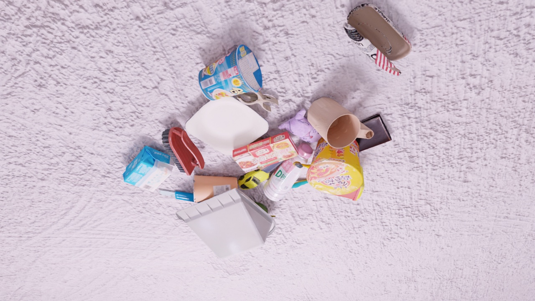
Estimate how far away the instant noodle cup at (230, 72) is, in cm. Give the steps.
Opposite edges: (202, 91), (258, 62)
Real size ≈ 13.0 cm
Size in pixels = √((258 − 202)² + (91 − 62)²) = 63 px
Focal length ≈ 380 px
Depth = focal length × real size ÷ size in pixels = 380 × 13.0 ÷ 63 = 78.4 cm
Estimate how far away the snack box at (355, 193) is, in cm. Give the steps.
Opposite edges: (362, 167), (339, 196)
Real size ≈ 10.3 cm
Size in pixels = √((362 − 339)² + (196 − 167)²) = 37 px
Depth = focal length × real size ÷ size in pixels = 380 × 10.3 ÷ 37 = 105.8 cm
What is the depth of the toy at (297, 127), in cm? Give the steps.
Opposite edges: (296, 113), (317, 141)
Real size ≈ 8.6 cm
Size in pixels = √((317 − 296)² + (141 − 113)²) = 35 px
Depth = focal length × real size ÷ size in pixels = 380 × 8.6 ÷ 35 = 93.4 cm
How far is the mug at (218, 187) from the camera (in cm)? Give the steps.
Opposite edges: (193, 186), (237, 187)
Real size ≈ 12.6 cm
Size in pixels = √((237 − 193)² + (187 − 186)²) = 44 px
Depth = focal length × real size ÷ size in pixels = 380 × 12.6 ÷ 44 = 108.8 cm
